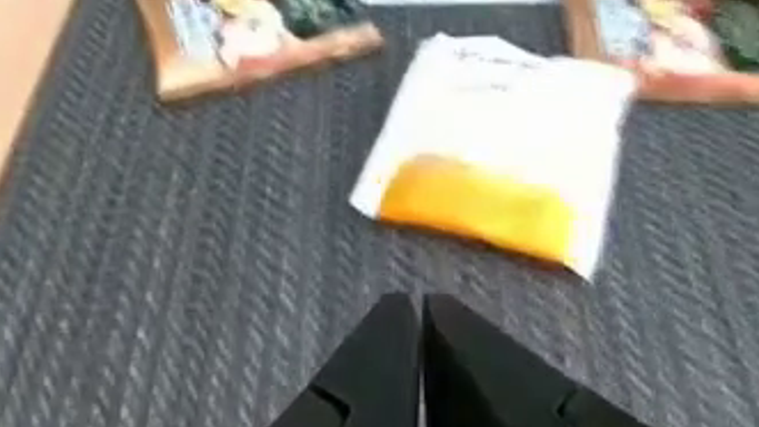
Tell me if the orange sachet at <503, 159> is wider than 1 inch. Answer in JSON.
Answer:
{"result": true}
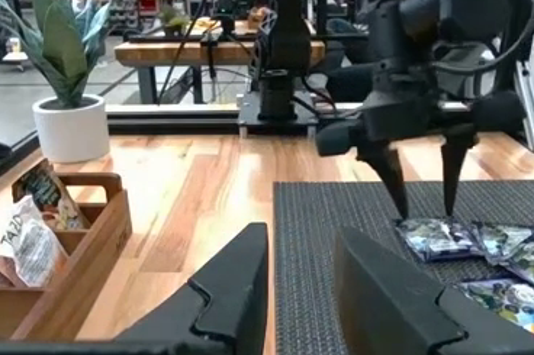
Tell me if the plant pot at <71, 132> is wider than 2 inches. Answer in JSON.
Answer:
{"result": true}
